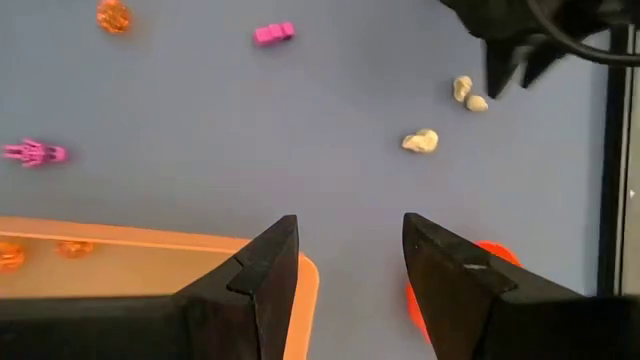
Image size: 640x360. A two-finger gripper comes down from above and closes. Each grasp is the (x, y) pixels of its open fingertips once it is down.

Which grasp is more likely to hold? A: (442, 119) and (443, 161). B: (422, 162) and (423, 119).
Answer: B

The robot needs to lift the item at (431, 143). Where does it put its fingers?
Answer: [[415, 119], [415, 162]]

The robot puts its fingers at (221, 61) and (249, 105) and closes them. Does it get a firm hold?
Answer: No

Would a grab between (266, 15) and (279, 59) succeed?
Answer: Yes

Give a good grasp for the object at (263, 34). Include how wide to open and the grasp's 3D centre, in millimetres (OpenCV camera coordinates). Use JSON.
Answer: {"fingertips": [[265, 18], [280, 56]], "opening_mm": 33, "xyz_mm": [-38, -120, 273]}

